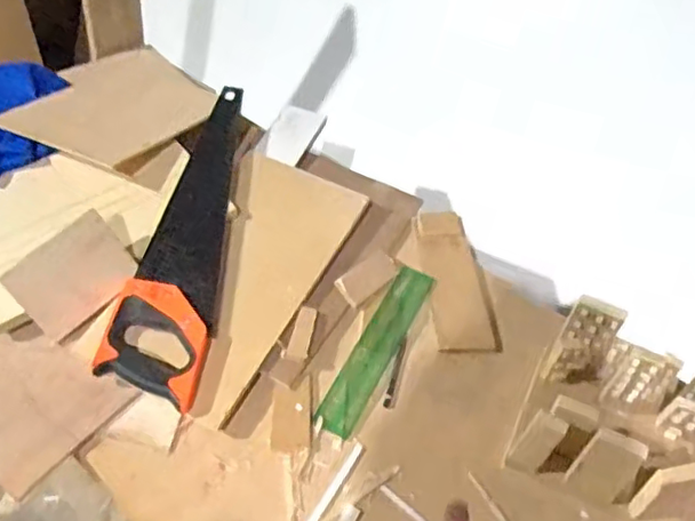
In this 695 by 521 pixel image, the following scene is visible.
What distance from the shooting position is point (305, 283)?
0.82 metres

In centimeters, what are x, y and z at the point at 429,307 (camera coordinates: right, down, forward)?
(10.3, 6.0, 84.9)

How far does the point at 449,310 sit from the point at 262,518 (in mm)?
345

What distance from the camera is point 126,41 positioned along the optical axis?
1.12 metres

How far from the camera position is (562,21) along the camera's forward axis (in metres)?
1.46

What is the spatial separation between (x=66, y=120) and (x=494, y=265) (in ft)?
2.43

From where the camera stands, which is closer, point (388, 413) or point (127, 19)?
point (388, 413)

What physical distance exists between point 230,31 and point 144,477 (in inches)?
41.67

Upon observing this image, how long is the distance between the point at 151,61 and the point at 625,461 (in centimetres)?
89.7

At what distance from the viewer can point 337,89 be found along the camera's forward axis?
1361 millimetres

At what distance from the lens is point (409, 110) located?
1401mm

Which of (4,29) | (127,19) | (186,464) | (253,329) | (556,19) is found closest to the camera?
(186,464)

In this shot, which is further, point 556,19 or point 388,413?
point 556,19

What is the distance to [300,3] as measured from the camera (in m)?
1.46

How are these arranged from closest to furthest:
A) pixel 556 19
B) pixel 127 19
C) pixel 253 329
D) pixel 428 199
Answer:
pixel 253 329 < pixel 127 19 < pixel 428 199 < pixel 556 19

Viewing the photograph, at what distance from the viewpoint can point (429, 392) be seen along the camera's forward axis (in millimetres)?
784

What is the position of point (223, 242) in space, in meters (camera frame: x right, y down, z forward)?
(-0.157, -0.022, 0.834)

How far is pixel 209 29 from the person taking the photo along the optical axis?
4.710 ft

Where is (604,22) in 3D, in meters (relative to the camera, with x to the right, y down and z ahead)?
(0.546, -0.508, 1.449)

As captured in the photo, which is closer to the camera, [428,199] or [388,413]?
[388,413]

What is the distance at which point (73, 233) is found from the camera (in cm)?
75.0

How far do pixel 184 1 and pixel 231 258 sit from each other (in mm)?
828

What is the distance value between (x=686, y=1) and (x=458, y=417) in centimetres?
106.8
